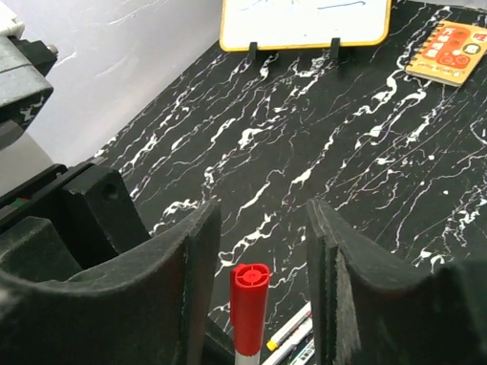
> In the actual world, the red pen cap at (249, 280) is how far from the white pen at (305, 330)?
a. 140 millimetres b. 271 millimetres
b. 271 millimetres
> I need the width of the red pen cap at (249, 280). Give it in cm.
1.2 centimetres
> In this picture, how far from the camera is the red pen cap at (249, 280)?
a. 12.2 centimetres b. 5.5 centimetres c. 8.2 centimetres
a. 12.2 centimetres
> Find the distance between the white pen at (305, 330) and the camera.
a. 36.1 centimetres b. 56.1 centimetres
a. 36.1 centimetres
